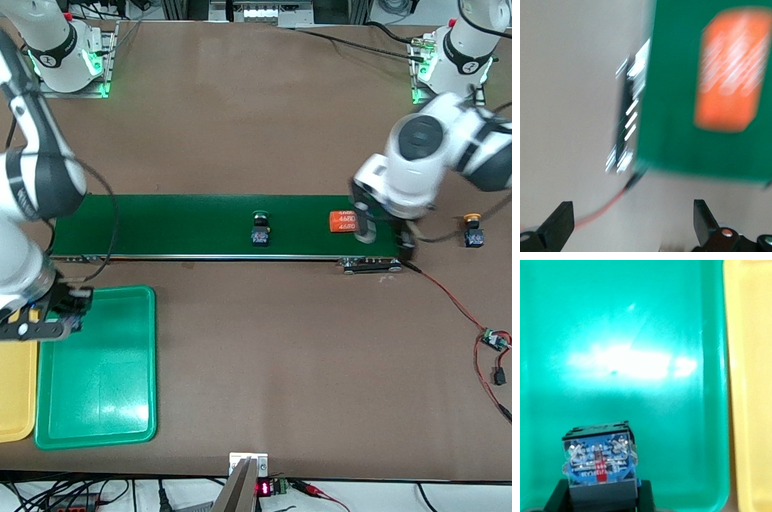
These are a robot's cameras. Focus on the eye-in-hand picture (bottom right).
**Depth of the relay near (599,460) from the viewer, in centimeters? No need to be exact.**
The camera is 13 centimeters from the relay near (599,460).

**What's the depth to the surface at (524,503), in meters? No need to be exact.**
Looks like 0.31 meters.

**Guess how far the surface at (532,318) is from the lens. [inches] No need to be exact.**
Around 13 inches.

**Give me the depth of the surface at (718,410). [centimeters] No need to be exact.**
The depth is 32 centimeters.

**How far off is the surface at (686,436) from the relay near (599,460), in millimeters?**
approx 218 millimeters

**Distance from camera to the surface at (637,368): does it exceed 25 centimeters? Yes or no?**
yes

